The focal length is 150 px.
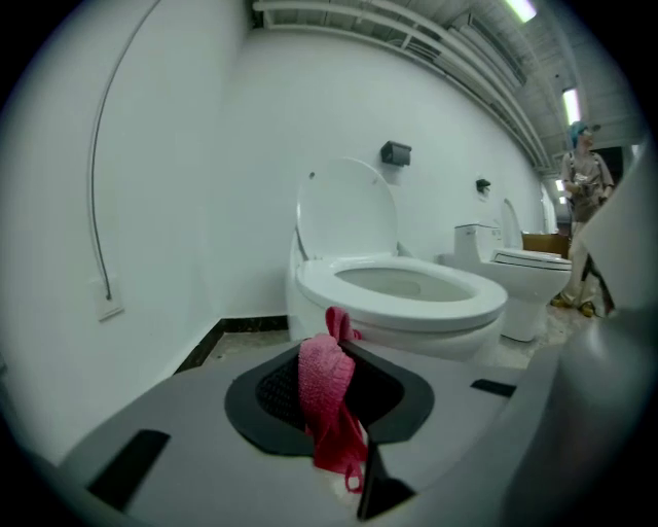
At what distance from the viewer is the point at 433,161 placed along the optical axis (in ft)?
2.98

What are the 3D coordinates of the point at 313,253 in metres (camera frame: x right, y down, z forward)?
(-0.039, -0.034, 0.473)

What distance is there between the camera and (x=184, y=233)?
53.3cm

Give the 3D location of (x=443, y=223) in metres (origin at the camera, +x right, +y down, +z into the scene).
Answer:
(0.891, -0.309, 0.990)

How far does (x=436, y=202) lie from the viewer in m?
0.96

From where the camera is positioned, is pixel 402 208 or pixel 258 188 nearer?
pixel 258 188

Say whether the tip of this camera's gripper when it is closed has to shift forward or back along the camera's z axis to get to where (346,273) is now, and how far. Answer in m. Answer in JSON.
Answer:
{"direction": "forward", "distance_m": 0.287}

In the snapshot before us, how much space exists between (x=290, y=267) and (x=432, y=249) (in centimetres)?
106.2

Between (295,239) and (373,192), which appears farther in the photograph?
(373,192)

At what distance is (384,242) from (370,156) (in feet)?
2.17

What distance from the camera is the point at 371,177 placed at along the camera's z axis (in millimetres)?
541

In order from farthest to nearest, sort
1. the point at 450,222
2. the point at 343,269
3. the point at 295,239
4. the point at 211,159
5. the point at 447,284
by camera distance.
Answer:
the point at 450,222, the point at 211,159, the point at 295,239, the point at 343,269, the point at 447,284

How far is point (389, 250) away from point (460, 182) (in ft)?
3.99

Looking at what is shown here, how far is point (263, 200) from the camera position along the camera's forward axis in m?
0.76

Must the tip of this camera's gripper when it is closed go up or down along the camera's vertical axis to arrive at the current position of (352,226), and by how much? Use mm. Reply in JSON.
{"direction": "up", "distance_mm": 184}

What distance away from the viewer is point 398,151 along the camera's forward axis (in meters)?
0.76

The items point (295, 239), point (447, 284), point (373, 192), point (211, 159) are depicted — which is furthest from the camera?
point (211, 159)

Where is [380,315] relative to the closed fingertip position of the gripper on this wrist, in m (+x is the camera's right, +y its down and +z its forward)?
(0.045, -0.004, 0.031)

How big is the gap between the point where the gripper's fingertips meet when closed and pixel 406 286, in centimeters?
34.8

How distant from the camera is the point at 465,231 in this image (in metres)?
0.76

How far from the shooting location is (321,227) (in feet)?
1.62

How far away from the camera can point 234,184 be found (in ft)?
2.34

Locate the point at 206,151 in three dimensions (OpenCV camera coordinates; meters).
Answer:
(-0.657, -0.622, 0.614)

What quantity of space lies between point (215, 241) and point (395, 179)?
3.710ft

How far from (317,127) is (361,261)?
87.9 cm

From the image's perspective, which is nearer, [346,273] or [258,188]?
[346,273]

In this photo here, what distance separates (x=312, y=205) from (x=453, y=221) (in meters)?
1.20
